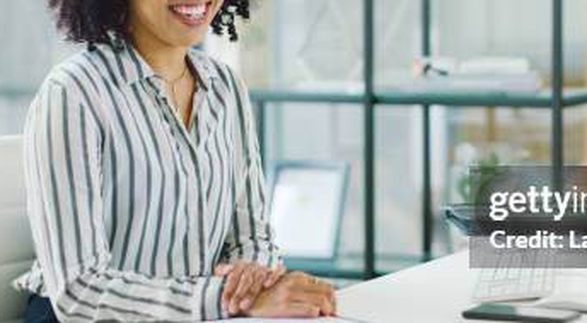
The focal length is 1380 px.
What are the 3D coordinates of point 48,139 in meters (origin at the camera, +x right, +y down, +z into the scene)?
(-0.37, -0.03, 2.13)

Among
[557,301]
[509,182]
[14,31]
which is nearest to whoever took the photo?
[557,301]

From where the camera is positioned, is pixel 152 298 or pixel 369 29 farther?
pixel 369 29

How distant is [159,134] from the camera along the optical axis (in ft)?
7.35

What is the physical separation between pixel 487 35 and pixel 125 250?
7.60 ft

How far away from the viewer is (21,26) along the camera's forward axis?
360 cm

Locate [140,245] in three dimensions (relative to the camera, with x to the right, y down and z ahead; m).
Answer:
(-0.24, 0.13, 2.23)

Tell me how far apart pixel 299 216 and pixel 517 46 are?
0.90 meters

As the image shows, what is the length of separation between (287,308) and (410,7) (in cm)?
250

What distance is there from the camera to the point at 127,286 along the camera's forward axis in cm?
211

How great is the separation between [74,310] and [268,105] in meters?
2.34

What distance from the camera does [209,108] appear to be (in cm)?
236

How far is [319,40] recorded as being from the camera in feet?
13.2

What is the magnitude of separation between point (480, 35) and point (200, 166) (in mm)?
2189

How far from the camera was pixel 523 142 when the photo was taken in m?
4.20

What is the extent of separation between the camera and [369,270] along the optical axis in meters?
3.85

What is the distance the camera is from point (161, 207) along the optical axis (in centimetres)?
223

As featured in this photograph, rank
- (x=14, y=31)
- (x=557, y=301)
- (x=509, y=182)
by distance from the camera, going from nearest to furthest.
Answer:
(x=557, y=301)
(x=509, y=182)
(x=14, y=31)

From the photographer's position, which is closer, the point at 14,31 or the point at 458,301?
the point at 458,301

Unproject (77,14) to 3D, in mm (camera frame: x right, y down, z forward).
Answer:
(-362, -247, 2343)

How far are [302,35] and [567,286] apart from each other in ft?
7.58

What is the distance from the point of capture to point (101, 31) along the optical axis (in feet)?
7.59

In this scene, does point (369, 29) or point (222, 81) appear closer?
point (222, 81)
